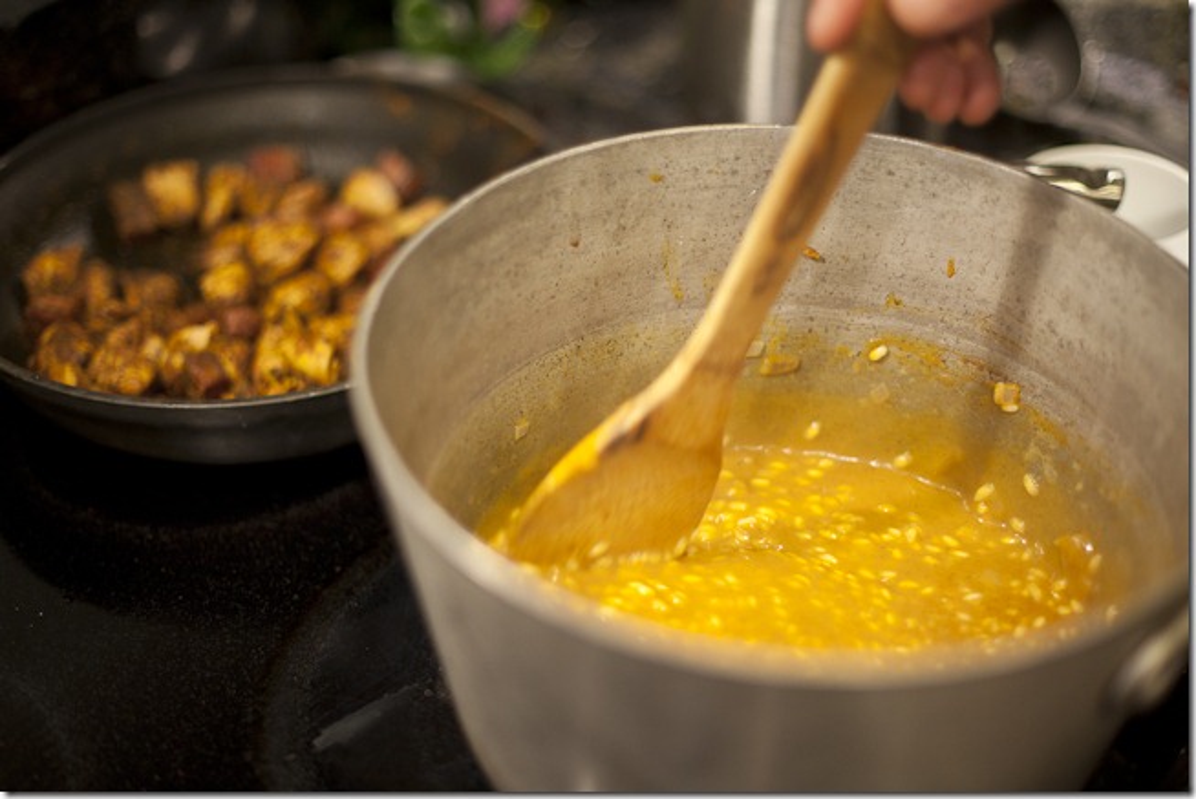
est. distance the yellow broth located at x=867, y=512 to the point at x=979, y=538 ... 1.4 in
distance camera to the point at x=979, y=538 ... 22.4 in
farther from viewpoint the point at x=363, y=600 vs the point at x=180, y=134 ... the point at x=180, y=134
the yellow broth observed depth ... 22.6 in
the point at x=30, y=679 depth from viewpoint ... 21.4 in
